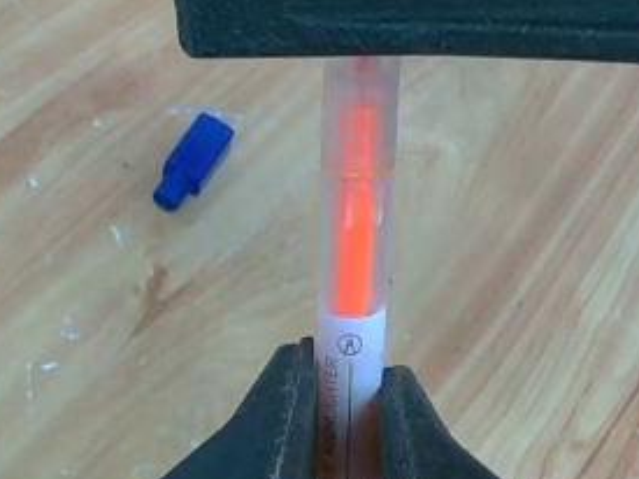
true distance pixel (340, 98) to pixel (626, 126) = 0.256 m
Euclidean pixel (242, 417)–pixel (510, 98) = 0.254 m
camera-nearest of pixel (177, 329) and pixel (626, 126) = Pixel (177, 329)
